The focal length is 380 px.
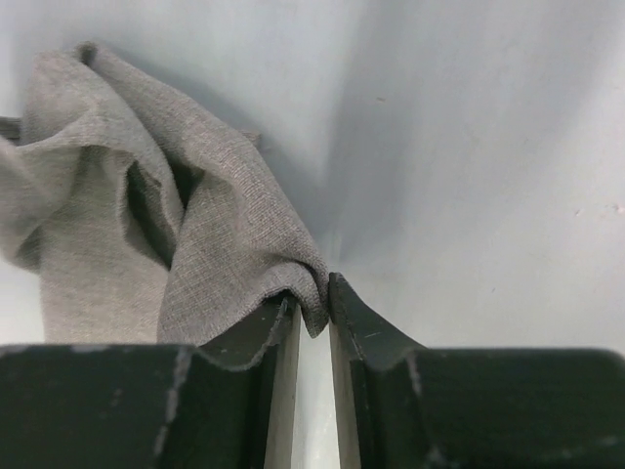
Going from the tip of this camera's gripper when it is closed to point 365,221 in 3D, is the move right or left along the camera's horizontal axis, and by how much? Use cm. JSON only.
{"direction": "right", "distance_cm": 2.2}

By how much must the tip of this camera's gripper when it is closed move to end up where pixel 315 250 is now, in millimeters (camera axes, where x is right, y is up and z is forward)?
(2, 9, -14)

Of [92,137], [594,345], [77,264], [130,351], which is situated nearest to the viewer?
[130,351]

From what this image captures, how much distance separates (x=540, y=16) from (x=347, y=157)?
0.079 metres

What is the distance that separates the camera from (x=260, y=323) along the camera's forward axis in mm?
92

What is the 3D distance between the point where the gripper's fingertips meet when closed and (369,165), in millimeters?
48

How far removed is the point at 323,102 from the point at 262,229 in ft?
0.181

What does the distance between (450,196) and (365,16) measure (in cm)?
7.3

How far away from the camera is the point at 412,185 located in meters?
0.148

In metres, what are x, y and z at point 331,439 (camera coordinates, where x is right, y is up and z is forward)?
(0.009, -0.110, 0.195)

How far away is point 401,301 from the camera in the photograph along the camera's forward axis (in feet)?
0.535

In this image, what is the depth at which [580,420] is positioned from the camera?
29 millimetres

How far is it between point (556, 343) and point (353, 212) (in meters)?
0.100

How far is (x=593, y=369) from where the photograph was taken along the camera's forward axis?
0.104ft

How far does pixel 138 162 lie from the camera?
0.144 m

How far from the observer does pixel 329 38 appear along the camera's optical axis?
0.139 metres

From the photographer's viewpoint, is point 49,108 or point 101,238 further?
point 101,238

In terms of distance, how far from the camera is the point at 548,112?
13.0 cm

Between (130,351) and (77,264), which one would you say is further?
(77,264)

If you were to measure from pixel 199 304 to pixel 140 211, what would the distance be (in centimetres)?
5.0

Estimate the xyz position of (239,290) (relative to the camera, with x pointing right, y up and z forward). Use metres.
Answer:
(-0.027, -0.022, 0.137)

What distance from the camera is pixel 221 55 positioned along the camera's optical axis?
0.151 m

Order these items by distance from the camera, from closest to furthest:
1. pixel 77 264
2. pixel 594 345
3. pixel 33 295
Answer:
pixel 594 345
pixel 77 264
pixel 33 295

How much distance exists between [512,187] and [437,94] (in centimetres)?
4.4

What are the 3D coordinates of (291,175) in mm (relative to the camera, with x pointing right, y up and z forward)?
(-9, 22, 157)

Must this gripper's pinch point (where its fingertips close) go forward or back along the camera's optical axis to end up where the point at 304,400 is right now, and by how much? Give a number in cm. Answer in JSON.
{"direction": "forward", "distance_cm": 4.1}
